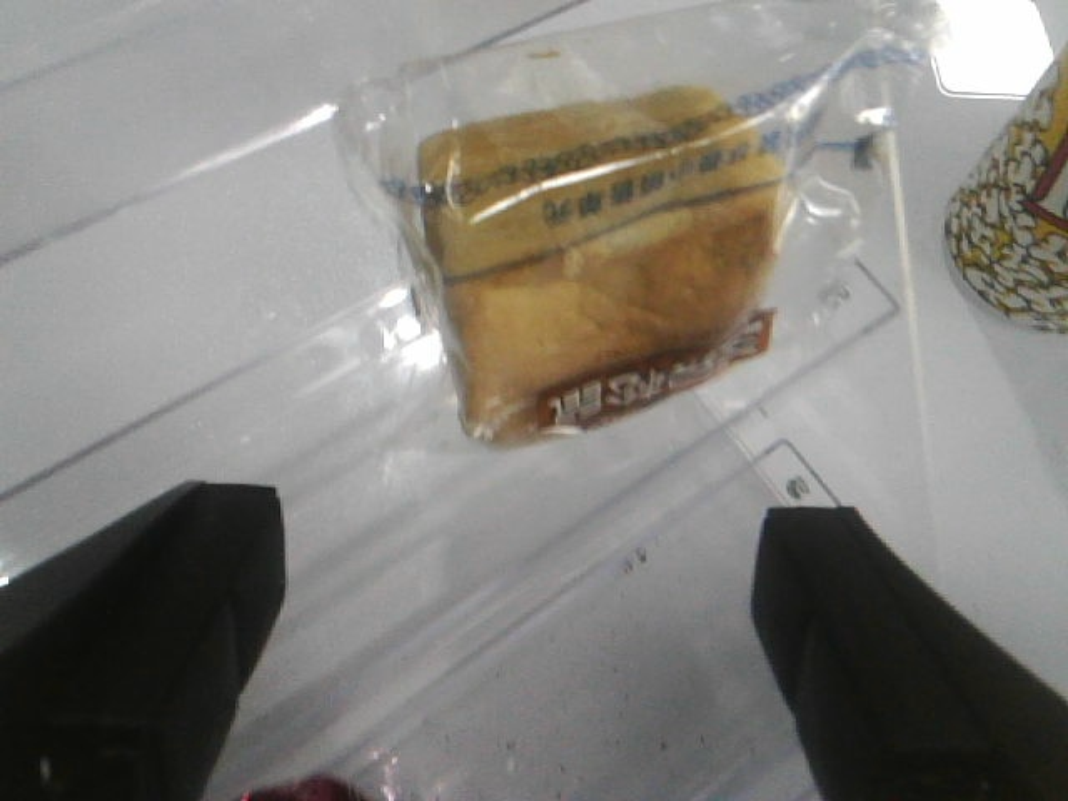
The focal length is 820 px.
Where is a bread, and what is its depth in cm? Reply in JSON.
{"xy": [603, 232], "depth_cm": 16.1}
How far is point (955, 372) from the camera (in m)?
0.362
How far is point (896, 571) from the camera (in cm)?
9.1
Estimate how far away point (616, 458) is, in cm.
33.3
